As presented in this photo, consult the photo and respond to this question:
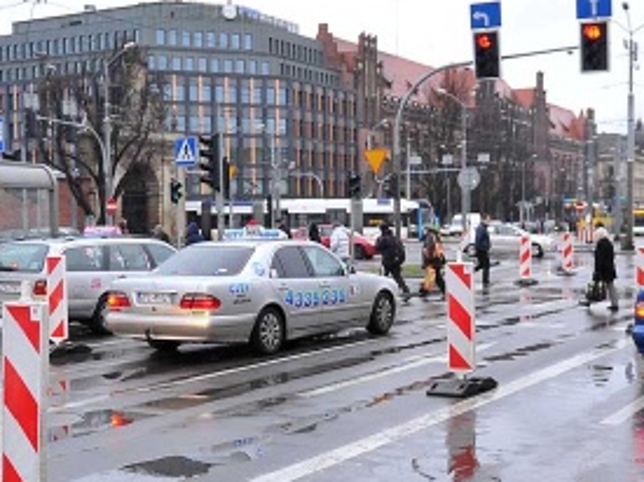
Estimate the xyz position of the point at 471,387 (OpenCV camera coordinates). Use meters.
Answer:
(1.48, 1.45, 10.62)

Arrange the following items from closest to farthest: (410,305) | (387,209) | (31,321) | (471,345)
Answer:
(31,321) → (471,345) → (410,305) → (387,209)

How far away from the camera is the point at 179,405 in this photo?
408 inches

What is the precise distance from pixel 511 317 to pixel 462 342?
29.3ft

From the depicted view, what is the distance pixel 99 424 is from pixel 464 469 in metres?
3.50

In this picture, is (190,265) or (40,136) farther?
(40,136)

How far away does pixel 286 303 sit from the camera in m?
14.3

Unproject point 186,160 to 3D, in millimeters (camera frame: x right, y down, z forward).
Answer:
(-3313, -1978, 27175)

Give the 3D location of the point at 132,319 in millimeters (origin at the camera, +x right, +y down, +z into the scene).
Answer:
(-2329, 974, 13632)

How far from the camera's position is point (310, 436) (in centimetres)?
869

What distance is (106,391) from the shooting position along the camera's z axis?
11448mm

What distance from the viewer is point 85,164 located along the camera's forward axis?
197 ft

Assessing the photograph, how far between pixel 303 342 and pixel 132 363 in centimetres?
282

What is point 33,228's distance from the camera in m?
21.9

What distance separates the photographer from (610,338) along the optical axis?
15631 millimetres

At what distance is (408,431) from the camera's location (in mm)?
8816

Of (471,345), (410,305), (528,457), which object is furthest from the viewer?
(410,305)

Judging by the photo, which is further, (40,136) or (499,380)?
(40,136)

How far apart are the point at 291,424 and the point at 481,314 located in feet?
37.5

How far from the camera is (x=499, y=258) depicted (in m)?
47.6

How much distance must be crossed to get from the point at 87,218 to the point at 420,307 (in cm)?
4682

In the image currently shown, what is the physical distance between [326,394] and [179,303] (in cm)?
323

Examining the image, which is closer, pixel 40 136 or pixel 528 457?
pixel 528 457
